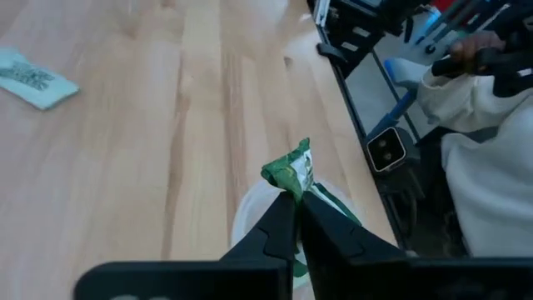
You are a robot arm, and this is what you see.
(1) side-to-side offset of the green-white paper Truvia sachet located at (39,86) from fingertips
[centimetres]
Solution: 18.8 cm to the left.
(2) How far in the gripper's pointing direction does the green-white paper Truvia sachet located at (39,86) lie beyond the fingertips in centimetres?
Solution: 11.4 cm.
